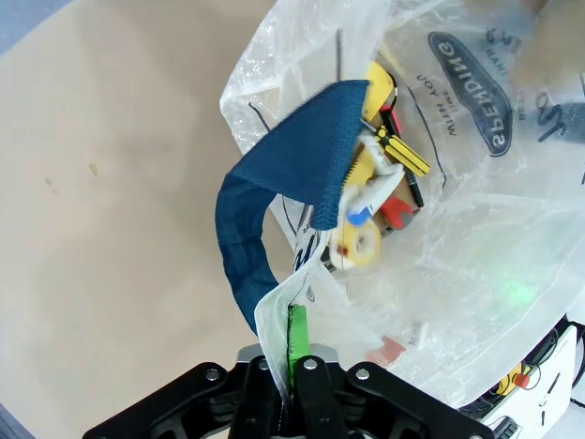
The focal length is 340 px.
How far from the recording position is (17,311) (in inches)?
12.37

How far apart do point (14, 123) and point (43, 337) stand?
26.1 centimetres

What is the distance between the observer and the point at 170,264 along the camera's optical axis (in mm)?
358

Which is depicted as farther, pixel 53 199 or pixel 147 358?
pixel 147 358

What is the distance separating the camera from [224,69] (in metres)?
0.334

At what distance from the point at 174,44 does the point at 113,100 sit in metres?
0.088

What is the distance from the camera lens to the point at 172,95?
1.066 ft

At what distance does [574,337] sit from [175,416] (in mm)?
1205

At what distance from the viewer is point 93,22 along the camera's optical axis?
0.283 meters

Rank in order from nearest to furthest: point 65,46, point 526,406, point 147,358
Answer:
point 65,46, point 147,358, point 526,406

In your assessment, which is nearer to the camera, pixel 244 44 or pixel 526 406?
pixel 244 44

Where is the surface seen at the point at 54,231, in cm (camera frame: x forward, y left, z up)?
(31.5, 26.6, -1.2)

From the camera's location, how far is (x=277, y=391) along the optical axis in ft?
0.290

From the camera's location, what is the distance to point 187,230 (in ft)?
1.168

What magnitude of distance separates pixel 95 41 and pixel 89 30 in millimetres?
17

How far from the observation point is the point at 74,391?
351 mm

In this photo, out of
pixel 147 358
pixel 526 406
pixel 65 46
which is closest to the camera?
pixel 65 46

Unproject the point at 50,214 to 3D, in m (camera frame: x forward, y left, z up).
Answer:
(0.310, 0.269, 0.007)

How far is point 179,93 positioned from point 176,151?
0.203ft

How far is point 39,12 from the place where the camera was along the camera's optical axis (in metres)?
0.258

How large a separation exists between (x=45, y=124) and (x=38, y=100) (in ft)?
0.097

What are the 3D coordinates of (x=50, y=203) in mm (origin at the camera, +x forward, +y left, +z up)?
(308, 268, 19)
